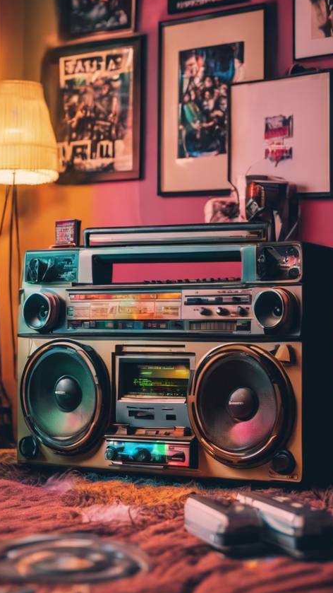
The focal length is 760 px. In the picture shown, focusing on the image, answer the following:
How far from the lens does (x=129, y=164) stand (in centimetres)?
250

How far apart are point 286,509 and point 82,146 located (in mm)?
1606

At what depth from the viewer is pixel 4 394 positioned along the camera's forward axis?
2.59 meters

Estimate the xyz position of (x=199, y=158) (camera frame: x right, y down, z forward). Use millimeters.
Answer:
(103, -432, 2390)

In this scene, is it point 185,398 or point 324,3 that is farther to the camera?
point 324,3

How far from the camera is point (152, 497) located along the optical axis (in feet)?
5.48

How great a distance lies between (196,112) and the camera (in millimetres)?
2403

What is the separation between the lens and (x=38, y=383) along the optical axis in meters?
1.94

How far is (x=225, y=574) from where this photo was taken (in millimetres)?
1169

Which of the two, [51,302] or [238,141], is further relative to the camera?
[238,141]

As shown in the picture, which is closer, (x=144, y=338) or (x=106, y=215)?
(x=144, y=338)

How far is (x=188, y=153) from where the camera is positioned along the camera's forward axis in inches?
94.7

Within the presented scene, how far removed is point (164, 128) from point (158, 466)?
3.75ft

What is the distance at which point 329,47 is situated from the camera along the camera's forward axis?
2.19 m

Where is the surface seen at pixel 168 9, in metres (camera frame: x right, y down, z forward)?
(0.01, -0.92, 2.45)

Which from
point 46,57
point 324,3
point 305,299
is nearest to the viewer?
point 305,299

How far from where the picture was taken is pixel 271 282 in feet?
5.69

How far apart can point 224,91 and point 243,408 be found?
43.3 inches

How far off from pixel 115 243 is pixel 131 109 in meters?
0.72

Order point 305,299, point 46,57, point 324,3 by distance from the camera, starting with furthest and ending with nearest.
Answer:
point 46,57 > point 324,3 > point 305,299

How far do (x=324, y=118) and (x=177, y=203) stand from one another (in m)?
0.53

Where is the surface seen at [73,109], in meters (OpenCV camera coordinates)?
(-0.32, -0.64, 2.60)

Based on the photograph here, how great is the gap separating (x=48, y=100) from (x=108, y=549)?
70.2 inches
